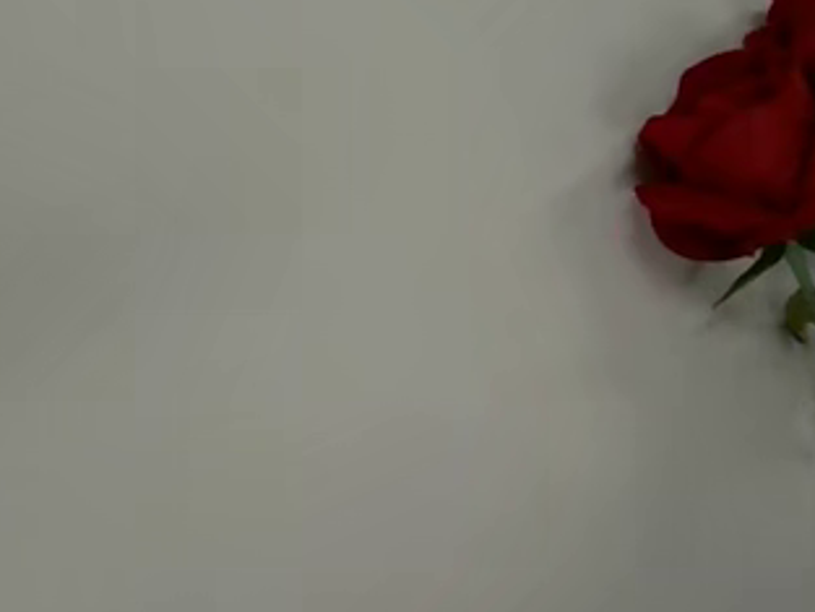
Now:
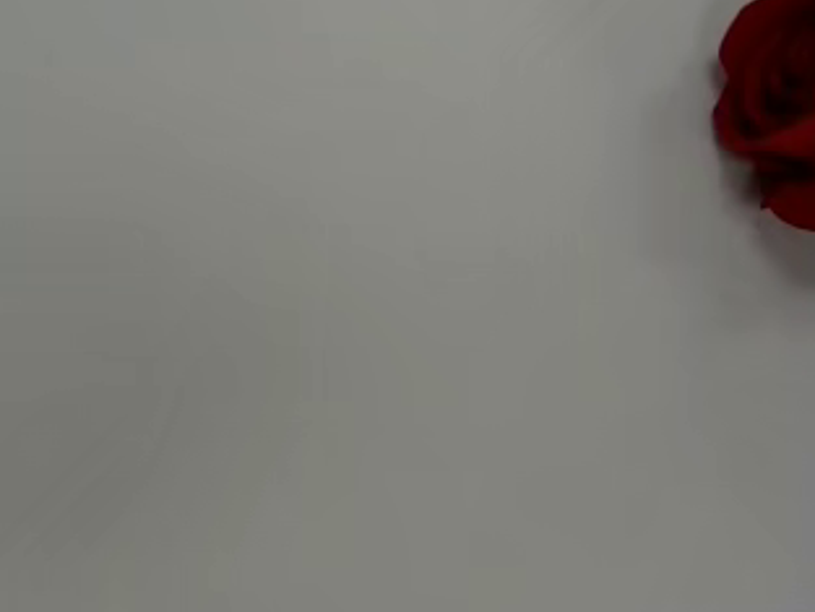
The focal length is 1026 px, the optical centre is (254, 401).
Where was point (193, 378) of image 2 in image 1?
[224, 414]
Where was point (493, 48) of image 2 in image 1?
[462, 88]
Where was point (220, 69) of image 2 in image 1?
[227, 129]
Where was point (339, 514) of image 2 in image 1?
[353, 522]
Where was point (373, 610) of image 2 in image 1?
[385, 602]
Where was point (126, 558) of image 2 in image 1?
[179, 576]
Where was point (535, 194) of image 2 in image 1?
[503, 221]
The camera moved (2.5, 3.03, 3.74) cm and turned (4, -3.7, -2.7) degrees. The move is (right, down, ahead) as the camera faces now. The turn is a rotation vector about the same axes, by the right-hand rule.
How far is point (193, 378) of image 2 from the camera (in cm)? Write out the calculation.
Same point in image 1: (224, 414)
Lens distortion: small
Without the rotation = (224, 414) rotated by (-4, 3.7, 2.7) degrees = (288, 486)
Shift in y = 486 − 378 = 108 px
Pixels from centre = 486 − 401 = 85 px
Depth = (focal length × move down − pixels from centre × move ahead) / shift = (1026 × 3.03 − 85 × 3.74) / 108 = (3108.78 − 317.9) / 108 = 2790.88 / 108 = 25.8 cm
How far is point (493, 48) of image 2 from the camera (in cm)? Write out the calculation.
Same point in image 1: (462, 88)
Lens distortion: small
Without the rotation = (462, 88) rotated by (-4, 3.7, 2.7) degrees = (540, 172)
Shift in y = 172 − 48 = 124 px
Pixels from centre = 172 − 401 = -229 px
Depth = (focal length × move down − pixels from centre × move ahead) / shift = (1026 × 3.03 − (-229) × 3.74) / 124 = (3108.78 − (-856.46)) / 124 = 3965.24 / 124 = 32.0 cm
